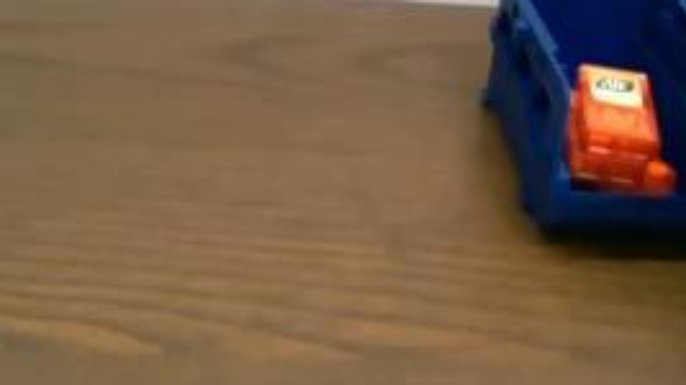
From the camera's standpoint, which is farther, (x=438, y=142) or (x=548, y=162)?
(x=438, y=142)

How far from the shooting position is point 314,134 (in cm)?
45.8

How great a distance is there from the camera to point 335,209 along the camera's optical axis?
40.5cm

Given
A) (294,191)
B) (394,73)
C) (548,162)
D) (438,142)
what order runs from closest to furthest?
(548,162) < (294,191) < (438,142) < (394,73)

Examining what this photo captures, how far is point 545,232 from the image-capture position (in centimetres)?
40.5

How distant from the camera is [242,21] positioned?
1.852 feet

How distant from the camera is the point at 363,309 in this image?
353 millimetres

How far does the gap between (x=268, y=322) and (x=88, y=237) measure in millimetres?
96

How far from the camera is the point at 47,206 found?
15.39 inches

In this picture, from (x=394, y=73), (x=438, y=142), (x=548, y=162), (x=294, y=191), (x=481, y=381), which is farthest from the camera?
(x=394, y=73)

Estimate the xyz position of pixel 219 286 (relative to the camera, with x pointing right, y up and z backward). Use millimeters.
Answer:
(-52, -39, -358)

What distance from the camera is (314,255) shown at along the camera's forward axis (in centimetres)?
37.8

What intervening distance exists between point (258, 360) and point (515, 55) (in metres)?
0.211

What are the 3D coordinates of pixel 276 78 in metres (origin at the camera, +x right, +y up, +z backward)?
(-0.041, 0.071, -0.507)

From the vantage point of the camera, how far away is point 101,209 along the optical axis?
0.392 meters

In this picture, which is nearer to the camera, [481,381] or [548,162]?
[481,381]

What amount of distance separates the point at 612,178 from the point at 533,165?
4.0 cm

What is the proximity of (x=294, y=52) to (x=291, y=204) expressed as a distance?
0.526ft

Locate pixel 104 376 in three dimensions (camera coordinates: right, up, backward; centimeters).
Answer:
(-8.9, -6.8, -31.5)

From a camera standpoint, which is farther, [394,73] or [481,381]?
[394,73]

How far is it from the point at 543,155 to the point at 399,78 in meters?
0.157

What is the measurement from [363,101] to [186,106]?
4.06 inches

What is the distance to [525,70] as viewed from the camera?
0.419 meters
